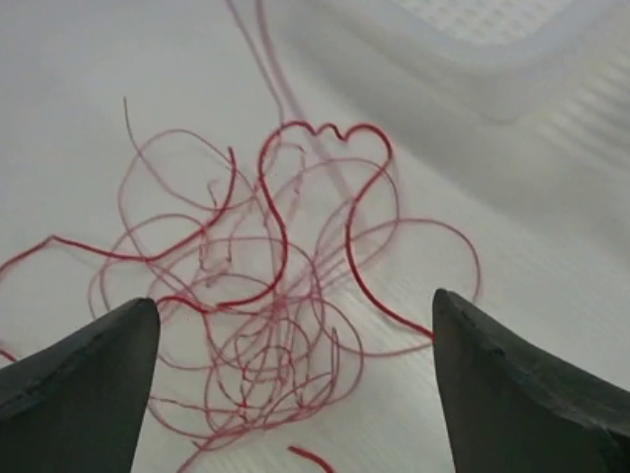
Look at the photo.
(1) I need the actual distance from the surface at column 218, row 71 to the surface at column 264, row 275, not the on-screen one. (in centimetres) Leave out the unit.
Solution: 17.2
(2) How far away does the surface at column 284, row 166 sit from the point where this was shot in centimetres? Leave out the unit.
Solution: 39.2
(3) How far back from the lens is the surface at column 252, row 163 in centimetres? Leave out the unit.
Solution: 40.1
